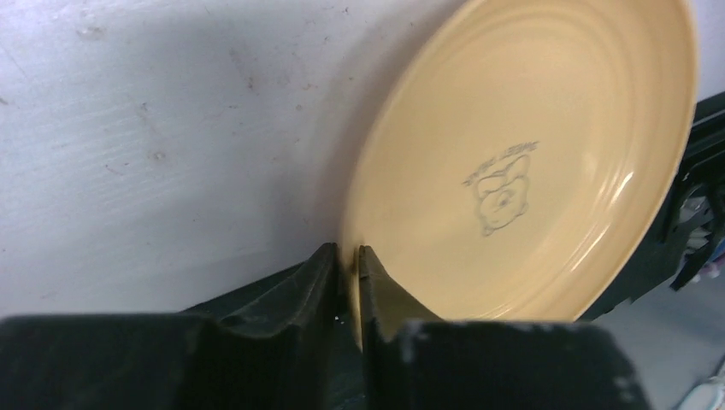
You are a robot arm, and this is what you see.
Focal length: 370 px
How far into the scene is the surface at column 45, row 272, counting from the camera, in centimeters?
11.3
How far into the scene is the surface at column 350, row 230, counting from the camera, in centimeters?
15.3
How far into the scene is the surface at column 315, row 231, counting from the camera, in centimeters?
15.0
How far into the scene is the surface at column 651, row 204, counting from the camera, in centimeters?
21.3
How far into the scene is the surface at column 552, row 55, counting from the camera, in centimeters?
15.9
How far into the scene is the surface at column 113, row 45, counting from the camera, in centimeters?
9.8
